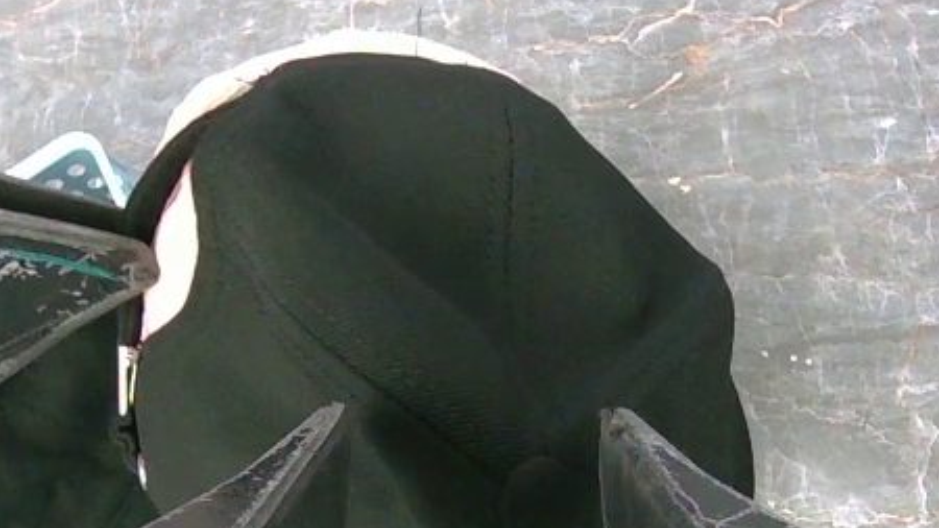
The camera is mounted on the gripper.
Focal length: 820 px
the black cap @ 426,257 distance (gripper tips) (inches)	1.9
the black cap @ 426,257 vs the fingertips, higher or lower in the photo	higher
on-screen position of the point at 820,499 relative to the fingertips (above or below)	below
